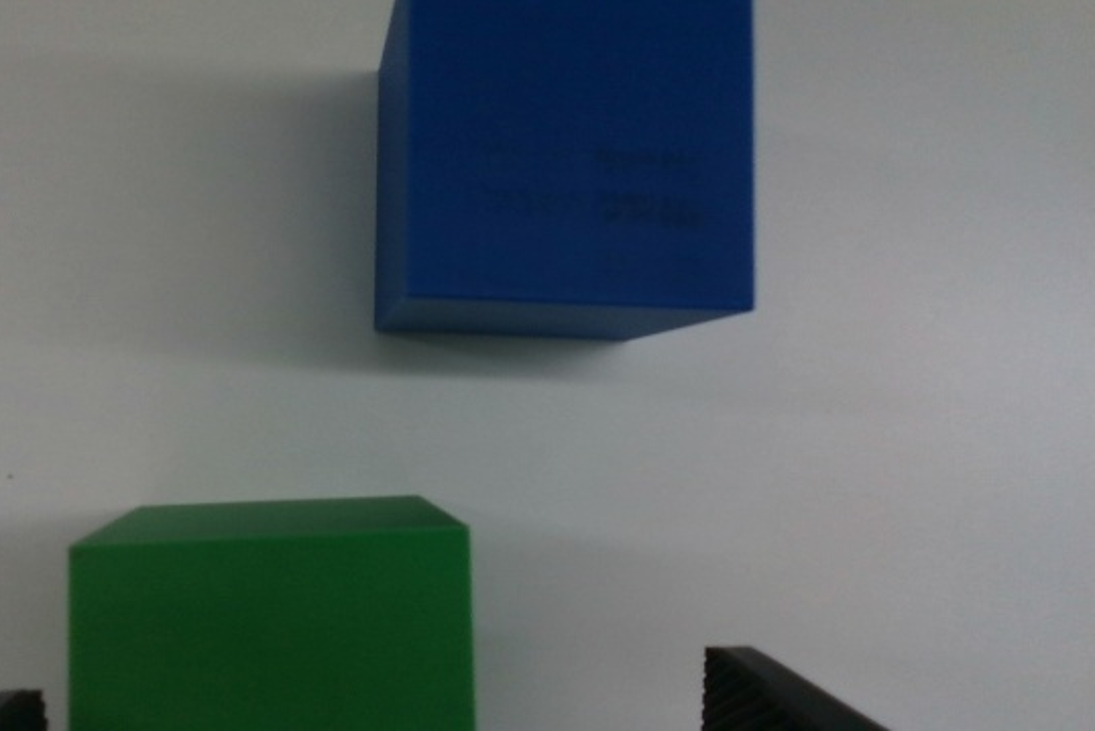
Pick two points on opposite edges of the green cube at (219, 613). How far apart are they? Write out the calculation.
Real span ≈ 4.9 cm
Edges: (70, 613), (471, 613)
Span in the image = 471 - 70 = 401 px
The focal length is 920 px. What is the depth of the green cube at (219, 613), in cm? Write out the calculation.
Distance = focal length * real span / span in the image = 920 * 4.9 / 401 = 11.2 cm
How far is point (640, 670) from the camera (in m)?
0.172
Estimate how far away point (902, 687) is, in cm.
17.5
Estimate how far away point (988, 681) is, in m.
0.176
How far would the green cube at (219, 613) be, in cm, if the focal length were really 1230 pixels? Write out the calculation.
Distance = focal length * real span / span in the image = 1230 * 4.9 / 401 = 15.0 cm
